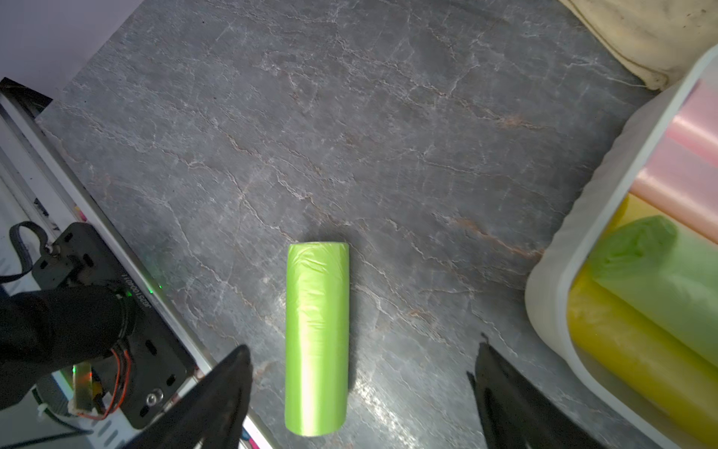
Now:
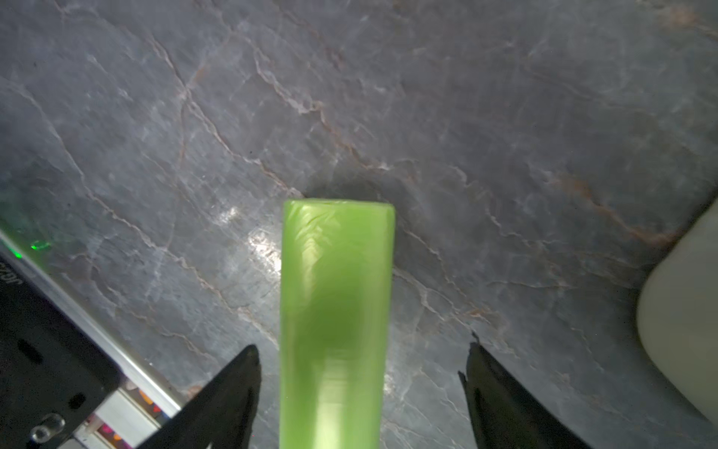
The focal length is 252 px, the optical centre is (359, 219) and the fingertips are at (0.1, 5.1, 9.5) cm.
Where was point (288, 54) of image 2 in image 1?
[293, 171]
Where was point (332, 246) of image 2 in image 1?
[311, 267]
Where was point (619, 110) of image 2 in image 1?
[486, 176]
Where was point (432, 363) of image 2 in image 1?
[388, 352]
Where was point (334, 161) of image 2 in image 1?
[319, 223]
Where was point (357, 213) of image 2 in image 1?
[326, 248]
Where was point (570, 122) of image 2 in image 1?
[456, 186]
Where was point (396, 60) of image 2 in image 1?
[350, 166]
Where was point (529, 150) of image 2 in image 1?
[433, 205]
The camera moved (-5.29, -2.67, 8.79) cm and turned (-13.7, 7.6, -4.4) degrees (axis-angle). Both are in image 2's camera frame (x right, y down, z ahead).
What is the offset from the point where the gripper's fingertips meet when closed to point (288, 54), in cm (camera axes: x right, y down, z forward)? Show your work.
Same point in image 1: (293, 171)
Lens distortion: small, but non-square pixels can throw off triangulation
Depth by eye ≈ 12.9 cm
Right of the camera ≈ -3.7 cm
Down from the camera ≈ -7.9 cm
From the fingertips = (right, down, depth) - fingertips = (-3.7, -7.9, 12.9) - (0.1, 5.1, 9.5) = (-3.8, -13.0, 3.4) cm
Between the fingers? no
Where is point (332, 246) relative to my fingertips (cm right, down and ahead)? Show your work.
Same point in image 1: (311, 267)
Lens distortion: small
Corrected for the turn = (311, 267) rotated by (13.7, -7.6, 4.4) degrees = (275, 202)
Parallax in x = 275 - 332 = -57 px
Pixels from centre = 275 - 359 = -84 px
Depth = (focal length * move right - pixels from centre * move ahead) / parallax = (252 * (-5.29) - (-84) * 8.79) / (-57) = (-1333.08 - (-738.36)) / (-57) = -594.72 / (-57) = 10.4 cm
Right of the camera = (x - centre x) * depth / focal length = (332 - 359) * 10.4 / 252 = -1.1 cm
Down from the camera = (y - centre y) * depth / focal length = (246 - 219) * 10.4 / 252 = 1.1 cm
From the fingertips = (right, down, depth) - fingertips = (-1.1, 1.1, 10.4) - (0.1, 5.1, 9.5) = (-1.2, -4.0, 0.9) cm
Between the fingers? no
